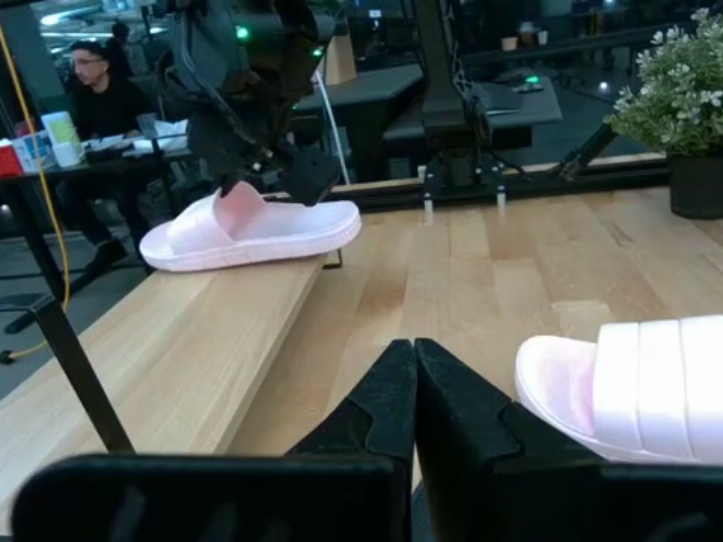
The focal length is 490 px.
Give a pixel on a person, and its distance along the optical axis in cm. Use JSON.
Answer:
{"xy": [94, 91], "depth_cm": 237.7}

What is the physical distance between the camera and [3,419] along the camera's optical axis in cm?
36.1

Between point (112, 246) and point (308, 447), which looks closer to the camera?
point (308, 447)

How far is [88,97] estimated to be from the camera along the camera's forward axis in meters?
2.38

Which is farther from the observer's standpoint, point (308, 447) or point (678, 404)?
point (678, 404)

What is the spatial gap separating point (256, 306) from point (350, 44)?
1.15 metres

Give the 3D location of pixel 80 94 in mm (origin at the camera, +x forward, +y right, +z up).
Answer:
(2382, -1364, 859)

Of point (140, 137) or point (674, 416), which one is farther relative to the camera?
point (140, 137)

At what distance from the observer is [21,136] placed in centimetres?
226.2

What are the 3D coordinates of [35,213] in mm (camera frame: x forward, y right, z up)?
(2686, -1788, 318)

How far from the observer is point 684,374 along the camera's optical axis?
267 mm

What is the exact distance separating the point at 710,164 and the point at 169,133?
2.08 metres

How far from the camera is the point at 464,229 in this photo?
26.56 inches

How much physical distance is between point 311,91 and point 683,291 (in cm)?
38.9

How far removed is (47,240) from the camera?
302.6 cm

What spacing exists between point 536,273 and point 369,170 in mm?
677

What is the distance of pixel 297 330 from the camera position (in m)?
0.51

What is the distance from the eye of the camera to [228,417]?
0.32 m
